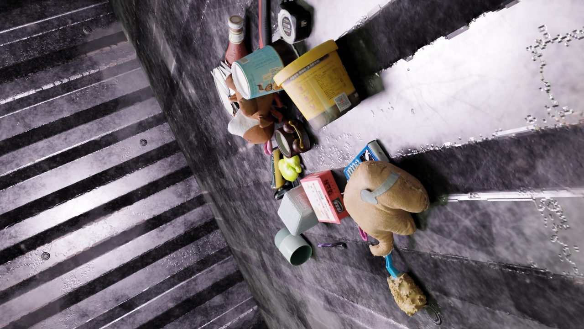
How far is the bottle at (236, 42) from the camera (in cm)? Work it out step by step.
Opposite edges: (234, 14), (231, 64)
True size across the line of sight ≈ 12.4 cm
Apparent size = √((234 − 231)² + (64 − 14)²) = 50 px
Focal length ≈ 420 px
Depth = focal length × true size / apparent size = 420 × 12.4 / 50 = 104.2 cm
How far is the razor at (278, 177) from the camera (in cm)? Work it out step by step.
Opposite edges: (274, 148), (287, 191)
True size across the line of sight ≈ 12.7 cm
Apparent size = √((287 − 274)² + (191 − 148)²) = 45 px
Depth = focal length × true size / apparent size = 420 × 12.7 / 45 = 118.5 cm
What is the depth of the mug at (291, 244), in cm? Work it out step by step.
Opposite edges: (279, 230), (306, 261)
True size across the line of sight ≈ 13.1 cm
Apparent size = √((306 − 279)² + (261 − 230)²) = 41 px
Depth = focal length × true size / apparent size = 420 × 13.1 / 41 = 134.2 cm
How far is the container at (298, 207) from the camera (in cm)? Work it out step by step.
Opposite edges: (286, 192), (306, 230)
True size across the line of sight ≈ 11.2 cm
Apparent size = √((306 − 286)² + (230 − 192)²) = 43 px
Depth = focal length × true size / apparent size = 420 × 11.2 / 43 = 109.4 cm
